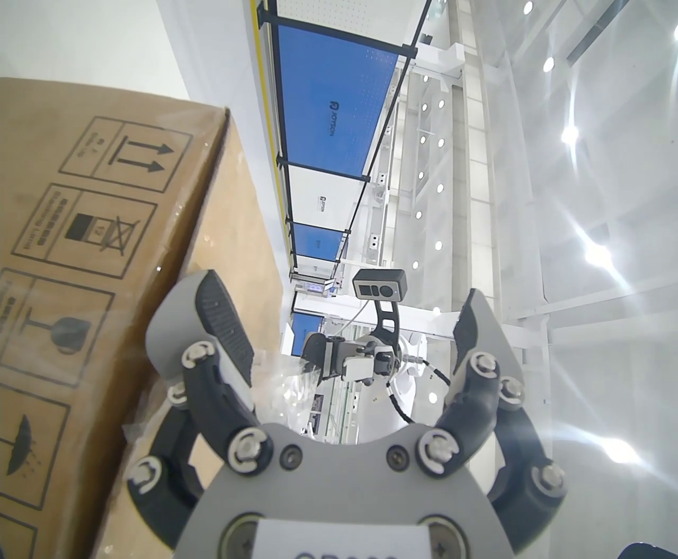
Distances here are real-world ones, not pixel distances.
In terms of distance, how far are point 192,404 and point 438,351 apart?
5611mm

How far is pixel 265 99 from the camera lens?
2148mm

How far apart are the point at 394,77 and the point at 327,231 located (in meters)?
2.392

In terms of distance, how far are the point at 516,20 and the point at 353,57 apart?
509.6cm

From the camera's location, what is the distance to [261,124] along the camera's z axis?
7.372 ft

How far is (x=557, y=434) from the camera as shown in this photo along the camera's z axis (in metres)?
3.247

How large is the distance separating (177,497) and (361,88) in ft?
8.661

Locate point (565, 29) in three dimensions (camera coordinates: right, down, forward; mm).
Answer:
(3479, -3942, 3394)

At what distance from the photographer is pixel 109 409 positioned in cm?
7.7

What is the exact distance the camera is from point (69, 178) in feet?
0.307

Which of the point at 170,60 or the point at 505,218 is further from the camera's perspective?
the point at 505,218

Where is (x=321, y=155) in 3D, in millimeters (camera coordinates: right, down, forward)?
(-251, -1401, 2813)

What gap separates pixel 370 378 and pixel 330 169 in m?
3.033

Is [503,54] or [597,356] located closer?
[597,356]

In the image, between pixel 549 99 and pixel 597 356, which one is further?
pixel 549 99

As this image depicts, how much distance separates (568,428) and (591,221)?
2794 mm

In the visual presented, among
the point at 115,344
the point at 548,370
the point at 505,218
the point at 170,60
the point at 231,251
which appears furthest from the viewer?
the point at 505,218

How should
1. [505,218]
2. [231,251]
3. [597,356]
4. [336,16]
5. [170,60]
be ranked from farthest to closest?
[505,218]
[597,356]
[336,16]
[170,60]
[231,251]

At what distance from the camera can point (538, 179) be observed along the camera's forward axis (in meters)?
3.994

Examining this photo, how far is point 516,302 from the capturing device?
424.4cm

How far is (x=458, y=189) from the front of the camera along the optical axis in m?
5.301

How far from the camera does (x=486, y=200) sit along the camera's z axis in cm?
477.7

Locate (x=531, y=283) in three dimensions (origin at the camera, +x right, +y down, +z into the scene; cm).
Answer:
(303.6, 6.3, 402.4)
